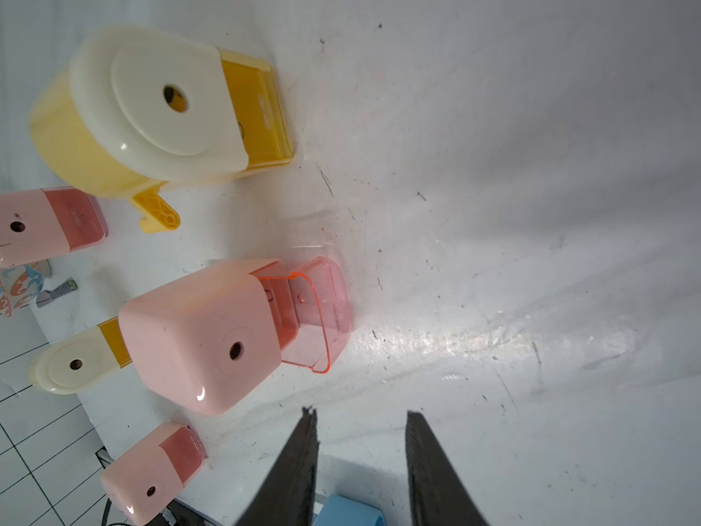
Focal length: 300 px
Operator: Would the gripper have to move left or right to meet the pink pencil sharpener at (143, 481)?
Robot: Left
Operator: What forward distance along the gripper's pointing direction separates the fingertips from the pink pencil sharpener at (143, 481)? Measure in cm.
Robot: About 12 cm
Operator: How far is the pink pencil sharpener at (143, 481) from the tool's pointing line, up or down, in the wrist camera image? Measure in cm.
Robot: Down: 24 cm
